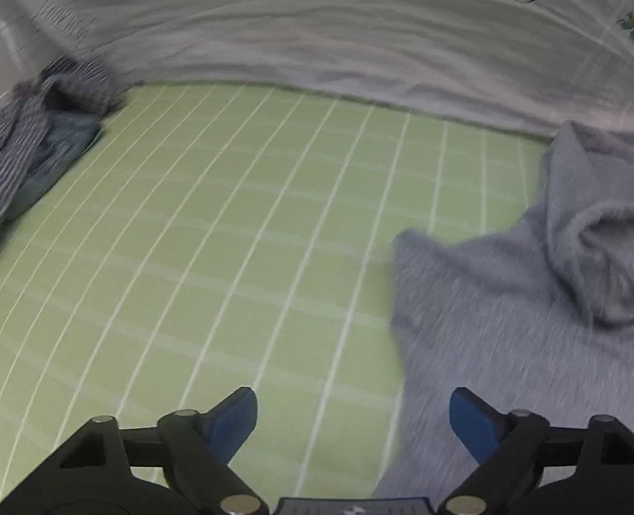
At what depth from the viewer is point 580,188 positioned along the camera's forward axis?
0.830 feet

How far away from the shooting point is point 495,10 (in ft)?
0.932

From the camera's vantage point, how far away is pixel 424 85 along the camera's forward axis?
35.9 centimetres

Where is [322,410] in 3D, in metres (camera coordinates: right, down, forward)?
(0.002, 0.079, 0.188)

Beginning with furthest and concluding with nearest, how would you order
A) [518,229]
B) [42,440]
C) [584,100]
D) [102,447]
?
[584,100], [518,229], [42,440], [102,447]

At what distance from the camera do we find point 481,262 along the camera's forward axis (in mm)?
219

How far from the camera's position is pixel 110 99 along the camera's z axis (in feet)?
1.326

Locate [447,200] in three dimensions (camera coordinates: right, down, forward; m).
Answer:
(0.098, -0.045, 0.279)

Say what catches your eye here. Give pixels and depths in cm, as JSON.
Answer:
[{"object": "green checked mat", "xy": [200, 264], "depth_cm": 25.3}, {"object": "grey printed sheet", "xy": [354, 34], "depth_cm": 36.2}, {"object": "grey zip hoodie", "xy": [533, 331], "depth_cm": 19.5}]

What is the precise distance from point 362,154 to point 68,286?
260mm

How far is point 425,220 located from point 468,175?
7.1cm

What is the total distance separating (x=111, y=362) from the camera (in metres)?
0.211

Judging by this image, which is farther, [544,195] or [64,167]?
[64,167]

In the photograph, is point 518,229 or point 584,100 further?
point 584,100

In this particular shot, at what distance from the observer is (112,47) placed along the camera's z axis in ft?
1.426

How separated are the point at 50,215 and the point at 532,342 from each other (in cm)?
40.9

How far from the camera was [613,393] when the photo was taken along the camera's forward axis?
167 mm
